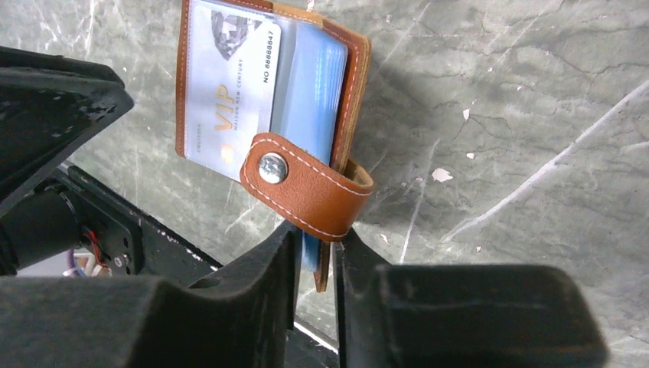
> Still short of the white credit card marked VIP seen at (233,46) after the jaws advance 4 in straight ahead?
No.
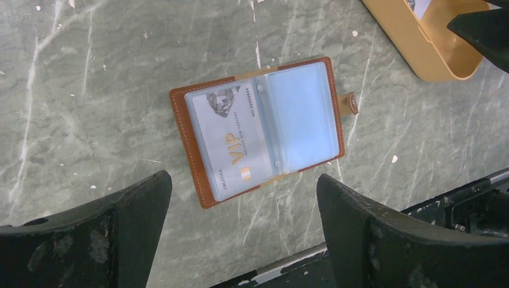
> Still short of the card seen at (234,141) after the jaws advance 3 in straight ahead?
No.
